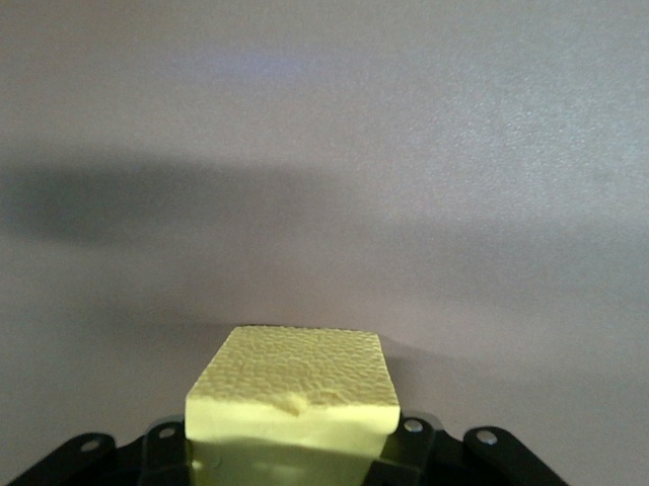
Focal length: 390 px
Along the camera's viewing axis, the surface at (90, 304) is 6.4 in out.
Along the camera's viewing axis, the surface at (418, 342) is 6.3 in out.
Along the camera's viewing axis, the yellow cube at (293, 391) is 4.2 in out.
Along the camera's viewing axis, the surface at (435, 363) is 6.3 in out.
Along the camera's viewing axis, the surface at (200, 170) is 5.9 in out.
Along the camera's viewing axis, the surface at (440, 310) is 6.1 in out.
